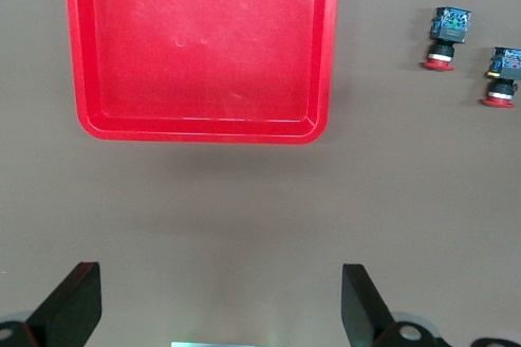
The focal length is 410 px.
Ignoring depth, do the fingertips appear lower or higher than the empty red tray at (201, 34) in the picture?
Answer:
lower
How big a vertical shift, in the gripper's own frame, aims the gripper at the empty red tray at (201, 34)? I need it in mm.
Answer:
up by 138 millimetres
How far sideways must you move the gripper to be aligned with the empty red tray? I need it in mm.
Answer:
left by 52 millimetres
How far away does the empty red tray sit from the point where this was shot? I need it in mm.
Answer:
536 millimetres
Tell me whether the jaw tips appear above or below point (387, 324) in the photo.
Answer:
above
